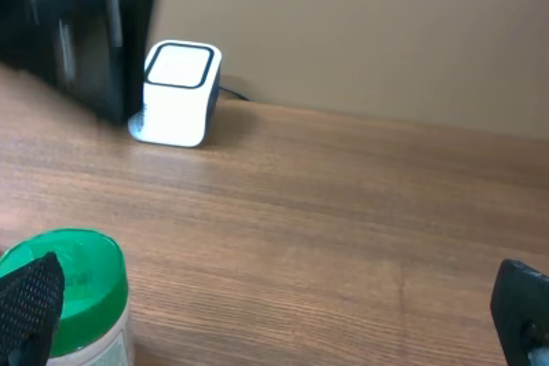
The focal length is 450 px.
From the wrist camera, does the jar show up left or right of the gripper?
Left.

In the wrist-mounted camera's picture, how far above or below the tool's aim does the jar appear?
10.3 cm down.

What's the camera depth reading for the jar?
Around 20.3 cm.

